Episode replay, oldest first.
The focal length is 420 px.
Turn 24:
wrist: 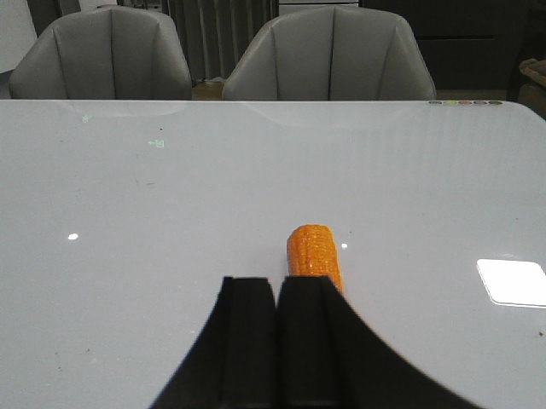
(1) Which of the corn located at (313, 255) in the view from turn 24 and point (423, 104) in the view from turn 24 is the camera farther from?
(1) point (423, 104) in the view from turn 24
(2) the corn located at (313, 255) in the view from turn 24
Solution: (1) point (423, 104) in the view from turn 24
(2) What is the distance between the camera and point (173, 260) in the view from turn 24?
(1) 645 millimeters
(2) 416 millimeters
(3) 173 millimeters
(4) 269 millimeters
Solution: (2) 416 millimeters
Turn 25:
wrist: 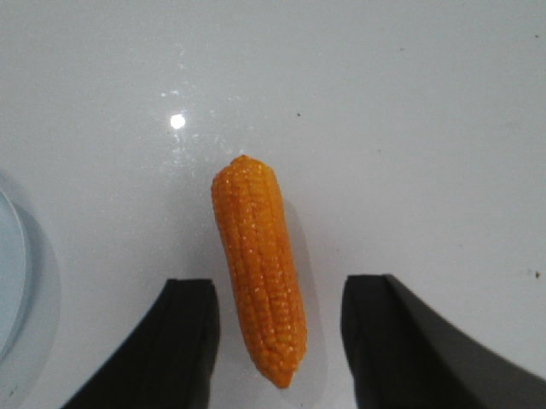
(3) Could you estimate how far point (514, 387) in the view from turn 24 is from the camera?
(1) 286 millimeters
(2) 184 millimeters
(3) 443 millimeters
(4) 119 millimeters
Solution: (1) 286 millimeters
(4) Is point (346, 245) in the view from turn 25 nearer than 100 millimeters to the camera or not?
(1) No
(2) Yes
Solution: (1) No
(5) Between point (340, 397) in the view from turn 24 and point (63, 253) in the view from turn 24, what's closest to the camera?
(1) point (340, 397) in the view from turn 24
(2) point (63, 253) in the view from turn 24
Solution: (1) point (340, 397) in the view from turn 24
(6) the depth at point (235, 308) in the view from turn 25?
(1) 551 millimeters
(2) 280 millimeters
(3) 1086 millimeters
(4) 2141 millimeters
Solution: (2) 280 millimeters
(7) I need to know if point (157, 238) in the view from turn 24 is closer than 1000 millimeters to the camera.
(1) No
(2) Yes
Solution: (2) Yes
